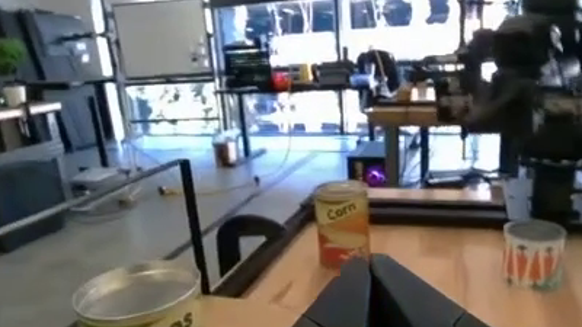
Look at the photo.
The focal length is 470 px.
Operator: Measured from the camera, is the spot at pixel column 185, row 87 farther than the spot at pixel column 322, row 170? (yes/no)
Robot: yes
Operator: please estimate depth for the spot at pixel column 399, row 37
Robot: approximately 4.24 m
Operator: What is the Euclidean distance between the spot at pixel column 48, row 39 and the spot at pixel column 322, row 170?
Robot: approximately 2.78 m
